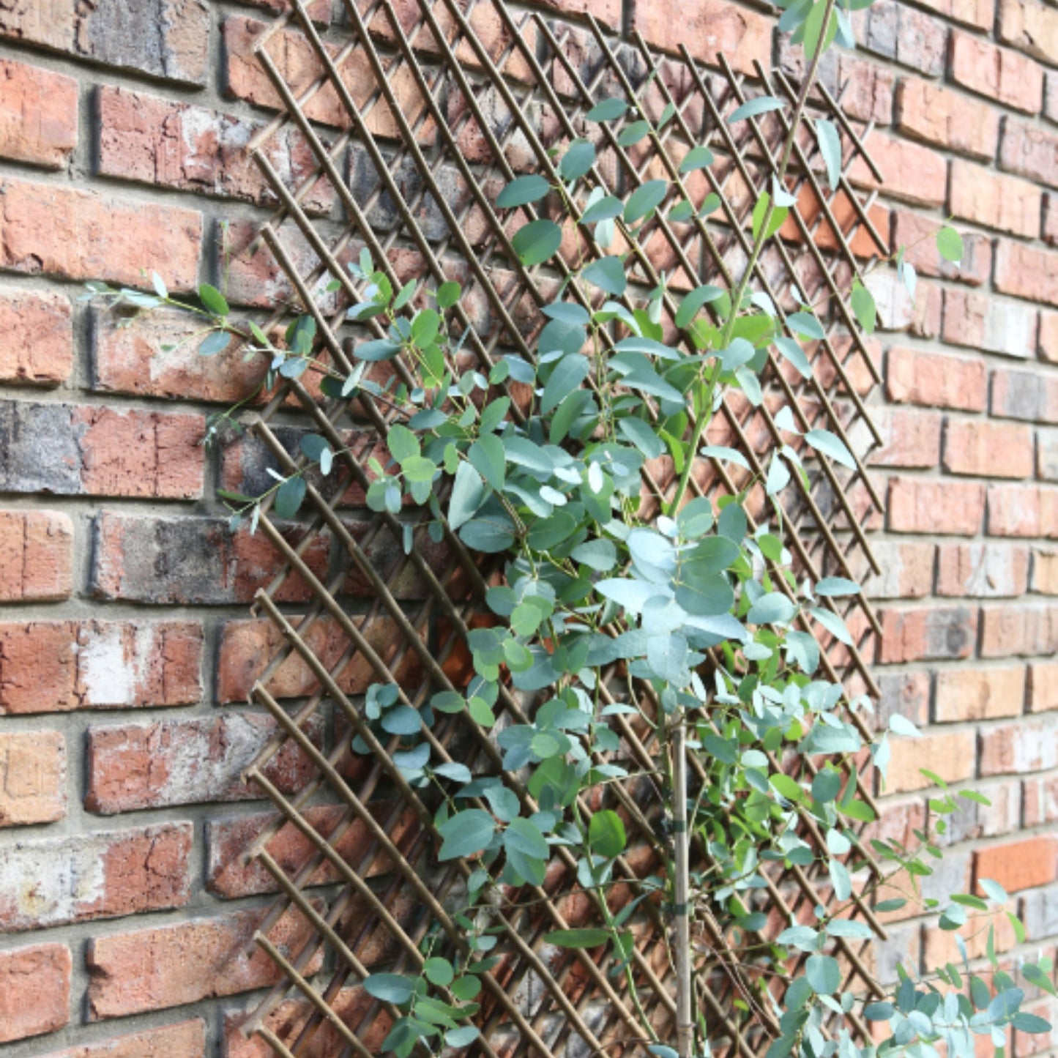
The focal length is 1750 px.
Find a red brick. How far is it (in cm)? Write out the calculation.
Pixel: (192, 560)
Edge pixels: (94, 556), (325, 568)
Span in the image = √((325 - 94)² + (568 - 556)²) = 231 px
Actual span ≈ 17.5 cm
Distance from the camera = focal length · actual span / span in the image = 1750 · 17.5 / 231 = 132.6 cm
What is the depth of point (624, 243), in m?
1.59
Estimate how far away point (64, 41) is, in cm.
127.1
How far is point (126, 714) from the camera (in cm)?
130.0
